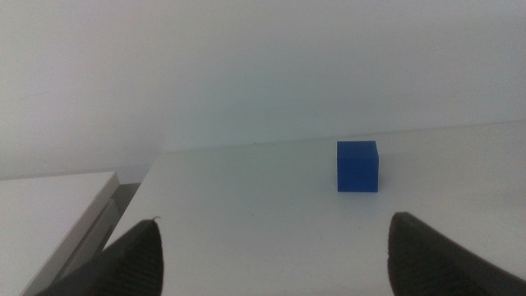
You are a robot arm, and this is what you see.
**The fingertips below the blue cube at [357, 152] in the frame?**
Yes.

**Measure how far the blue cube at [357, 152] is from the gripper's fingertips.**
Approximately 37.9 cm.

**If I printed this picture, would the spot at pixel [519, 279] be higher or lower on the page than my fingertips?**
Lower.

